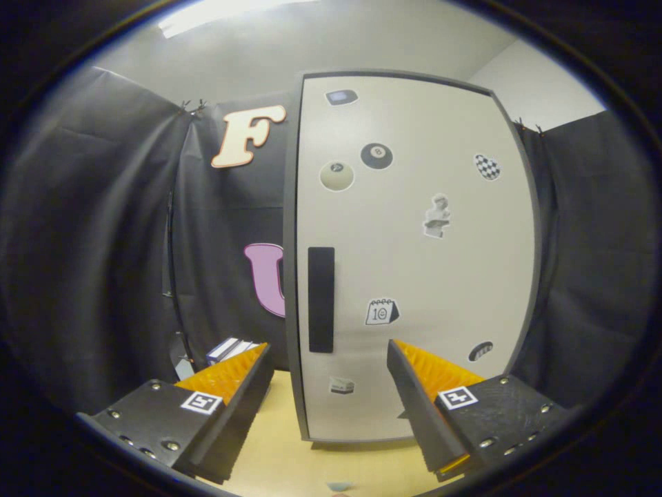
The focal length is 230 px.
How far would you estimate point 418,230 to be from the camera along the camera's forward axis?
26.1 centimetres

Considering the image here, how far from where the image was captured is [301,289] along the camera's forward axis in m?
0.272

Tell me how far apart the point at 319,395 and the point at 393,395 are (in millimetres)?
114

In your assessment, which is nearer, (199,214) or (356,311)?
(356,311)

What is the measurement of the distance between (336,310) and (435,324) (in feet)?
0.439

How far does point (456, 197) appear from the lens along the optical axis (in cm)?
25.6

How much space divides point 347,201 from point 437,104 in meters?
0.247

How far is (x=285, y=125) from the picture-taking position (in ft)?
2.451

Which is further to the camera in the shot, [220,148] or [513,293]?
[220,148]

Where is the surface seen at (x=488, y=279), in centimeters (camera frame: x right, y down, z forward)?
(21.6, 4.7, 25.3)

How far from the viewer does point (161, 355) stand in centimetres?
62.0

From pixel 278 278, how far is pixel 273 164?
0.460 m

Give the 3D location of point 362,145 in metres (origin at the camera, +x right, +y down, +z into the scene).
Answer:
(0.041, -0.155, 0.267)

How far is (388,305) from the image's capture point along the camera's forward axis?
0.866 feet

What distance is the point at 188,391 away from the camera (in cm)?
6.6

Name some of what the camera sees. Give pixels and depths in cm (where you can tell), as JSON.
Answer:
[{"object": "pale wooden tabletop", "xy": [285, 455]}, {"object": "cabinet", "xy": [416, 275], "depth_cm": 26.1}]

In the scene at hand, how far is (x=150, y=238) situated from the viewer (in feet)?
2.115
